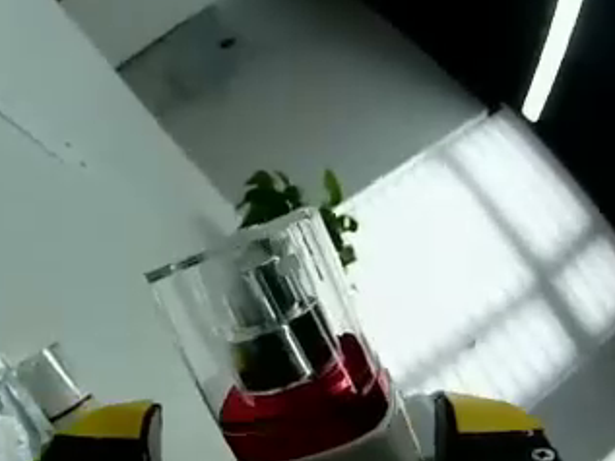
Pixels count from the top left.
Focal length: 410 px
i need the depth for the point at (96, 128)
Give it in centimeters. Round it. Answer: Estimated at 60 centimeters.
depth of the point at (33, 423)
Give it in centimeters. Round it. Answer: It's 18 centimeters away.
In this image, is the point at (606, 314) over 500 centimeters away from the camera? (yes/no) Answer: no
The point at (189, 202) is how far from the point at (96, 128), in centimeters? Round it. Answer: About 41 centimeters.
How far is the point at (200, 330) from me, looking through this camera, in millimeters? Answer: That's 80 millimeters.
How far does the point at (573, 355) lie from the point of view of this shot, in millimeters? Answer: Estimated at 2118 millimeters.
